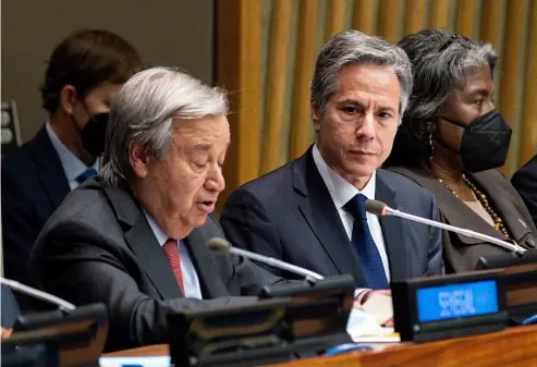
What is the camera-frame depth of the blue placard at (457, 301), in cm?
451.3
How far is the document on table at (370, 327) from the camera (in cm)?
486.9
